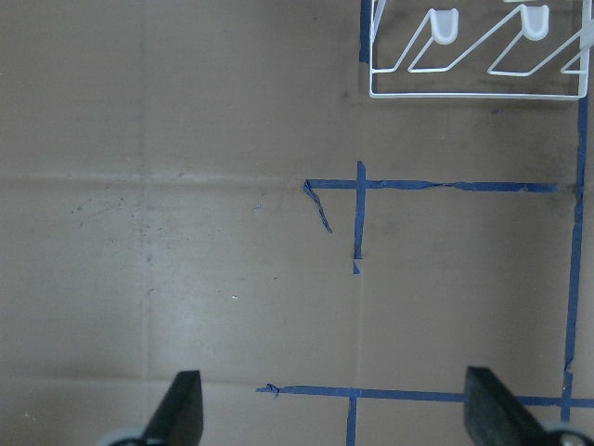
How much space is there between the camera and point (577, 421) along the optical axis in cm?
48.5

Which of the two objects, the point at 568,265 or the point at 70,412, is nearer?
the point at 568,265

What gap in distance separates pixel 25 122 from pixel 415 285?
495 millimetres

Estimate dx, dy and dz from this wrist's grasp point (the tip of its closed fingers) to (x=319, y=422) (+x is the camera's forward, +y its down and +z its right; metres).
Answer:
(0.346, 0.176, 0.013)

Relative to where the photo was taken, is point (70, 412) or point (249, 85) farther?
point (70, 412)

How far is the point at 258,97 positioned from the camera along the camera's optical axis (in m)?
0.49

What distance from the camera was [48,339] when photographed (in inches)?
20.60

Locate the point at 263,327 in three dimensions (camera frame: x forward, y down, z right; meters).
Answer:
(0.505, 0.122, -0.042)

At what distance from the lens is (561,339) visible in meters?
0.48

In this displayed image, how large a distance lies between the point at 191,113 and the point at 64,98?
6.04 inches

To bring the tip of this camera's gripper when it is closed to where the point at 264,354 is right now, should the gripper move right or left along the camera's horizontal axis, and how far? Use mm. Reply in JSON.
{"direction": "left", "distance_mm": 53}

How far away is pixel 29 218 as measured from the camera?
0.52m

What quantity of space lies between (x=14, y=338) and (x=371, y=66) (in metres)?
0.53

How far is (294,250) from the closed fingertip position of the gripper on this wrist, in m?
0.34

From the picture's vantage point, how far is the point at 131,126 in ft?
1.65

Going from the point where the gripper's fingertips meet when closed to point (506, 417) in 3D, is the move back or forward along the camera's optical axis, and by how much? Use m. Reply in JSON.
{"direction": "back", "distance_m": 0.045}

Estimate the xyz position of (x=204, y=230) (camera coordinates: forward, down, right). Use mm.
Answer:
(503, 9, -110)

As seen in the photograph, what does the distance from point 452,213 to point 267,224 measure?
8.21 inches

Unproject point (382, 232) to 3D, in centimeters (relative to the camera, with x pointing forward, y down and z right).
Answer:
(49.0, 1.1, 9.5)

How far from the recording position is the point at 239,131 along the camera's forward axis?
1.622 feet

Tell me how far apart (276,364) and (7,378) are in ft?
1.10

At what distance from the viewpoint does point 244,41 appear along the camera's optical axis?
1.603ft

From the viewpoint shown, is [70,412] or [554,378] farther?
[70,412]

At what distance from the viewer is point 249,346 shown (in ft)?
1.66

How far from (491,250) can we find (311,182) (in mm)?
215
